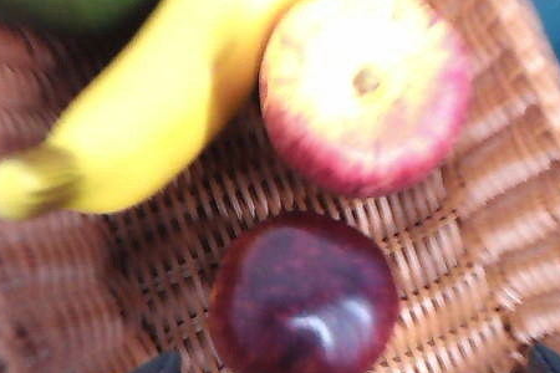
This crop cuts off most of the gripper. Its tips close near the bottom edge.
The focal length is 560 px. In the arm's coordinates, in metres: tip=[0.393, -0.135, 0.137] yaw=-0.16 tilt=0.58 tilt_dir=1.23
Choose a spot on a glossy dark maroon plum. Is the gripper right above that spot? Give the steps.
Glossy dark maroon plum: at (304, 302)
Spot straight below the gripper: (344, 361)
Gap right in the picture ≈ -0.012 m
Gap up in the picture ≈ 0.016 m
Picture right, in the arm's axes = (cos(yaw), sin(yaw)) = (cos(-0.16), sin(-0.16)) = (0.987, -0.159)
Picture up, in the arm's axes = (-sin(yaw), cos(yaw)) = (0.159, 0.987)
Move = gap right × picture right + gap up × picture up = -0.012 × (0.987, -0.159) + 0.016 × (0.159, 0.987) = (-0.009, 0.018) m
New position = tip + move = (0.393, -0.135) + (-0.009, 0.018) = (0.384, -0.117) m
Distance to move = √((-0.009)² + 0.018²) = 0.02012 m
Lined up (within 0.02 m)? 0.02012 ≥ 0.02, so no
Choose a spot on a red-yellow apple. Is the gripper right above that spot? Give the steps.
Red-yellow apple: at (362, 81)
Spot straight below the gripper: (344, 361)
Gap right in the picture ≈ 0.005 m
Gap up in the picture ≈ 0.083 m
Picture right, in the arm's axes = (cos(yaw), sin(yaw)) = (cos(-0.16), sin(-0.16)) = (0.987, -0.159)
Picture up, in the arm's axes = (-sin(yaw), cos(yaw)) = (0.159, 0.987)
Move = gap right × picture right + gap up × picture up = 0.005 × (0.987, -0.159) + 0.083 × (0.159, 0.987) = (0.018, 0.081) m
New position = tip + move = (0.393, -0.135) + (0.018, 0.081) = (0.411, -0.054) m
Distance to move = √(0.018² + 0.081²) = 0.083 m
Lined up (within 0.02 m)? 0.083 ≥ 0.02, so no
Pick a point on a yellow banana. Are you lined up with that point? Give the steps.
Yellow banana: at (166, 72)
Spot straight below the gripper: (344, 361)
Gap right in the picture ≈ -0.055 m
Gap up in the picture ≈ 0.090 m
Picture right, in the arm's axes = (cos(yaw), sin(yaw)) = (cos(-0.16), sin(-0.16)) = (0.987, -0.159)
Picture up, in the arm's axes = (-sin(yaw), cos(yaw)) = (0.159, 0.987)
Move = gap right × picture right + gap up × picture up = -0.055 × (0.987, -0.159) + 0.090 × (0.159, 0.987) = (-0.040, 0.098) m
New position = tip + move = (0.393, -0.135) + (-0.040, 0.098) = (0.353, -0.037) m
Distance to move = √((-0.040)² + 0.098²) = 0.106 m
Lined up (within 0.02 m)? 0.106 ≥ 0.02, so no
